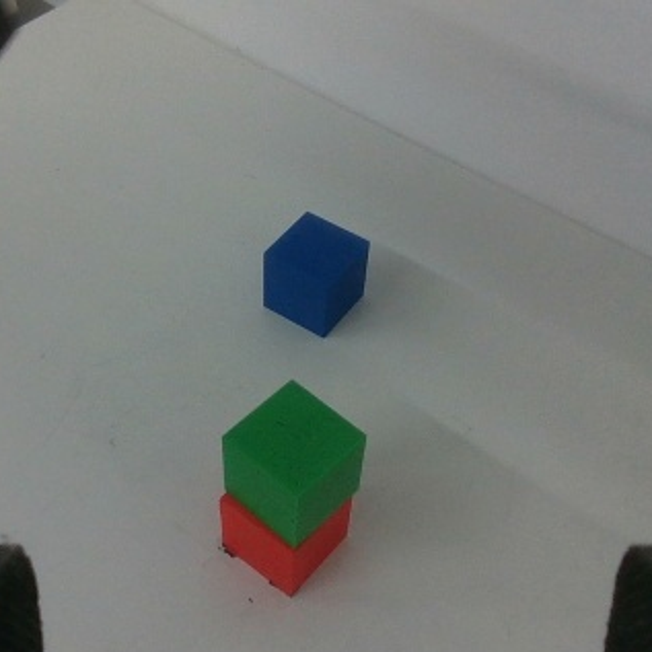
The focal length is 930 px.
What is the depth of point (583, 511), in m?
0.54
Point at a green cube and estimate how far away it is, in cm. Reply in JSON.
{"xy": [295, 449], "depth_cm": 43.4}
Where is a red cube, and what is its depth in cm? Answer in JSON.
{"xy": [284, 564], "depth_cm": 47.8}
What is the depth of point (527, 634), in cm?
49.1
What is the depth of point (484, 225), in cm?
67.2
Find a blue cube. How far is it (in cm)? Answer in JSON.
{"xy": [317, 258], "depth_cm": 58.1}
